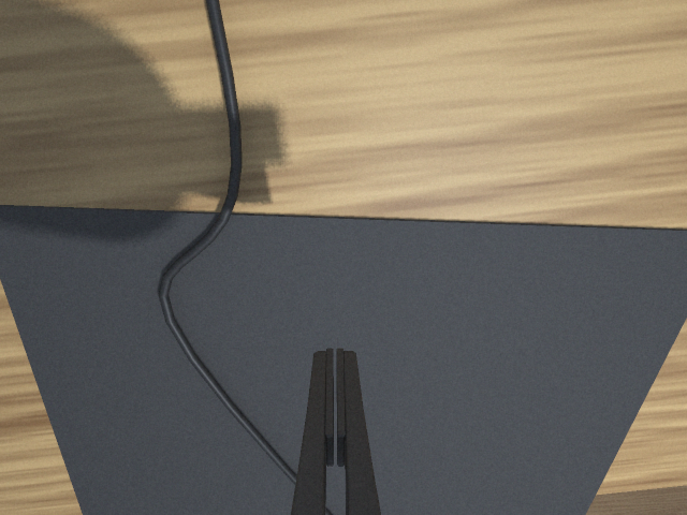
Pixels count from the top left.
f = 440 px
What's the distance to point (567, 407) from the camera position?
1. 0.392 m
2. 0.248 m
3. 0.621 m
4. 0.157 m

2. 0.248 m

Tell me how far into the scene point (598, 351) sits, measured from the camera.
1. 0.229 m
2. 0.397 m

1. 0.229 m

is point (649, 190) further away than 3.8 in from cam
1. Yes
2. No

1. Yes

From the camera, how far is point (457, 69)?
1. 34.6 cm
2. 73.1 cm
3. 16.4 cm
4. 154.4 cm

3. 16.4 cm

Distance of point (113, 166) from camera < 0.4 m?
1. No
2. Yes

2. Yes

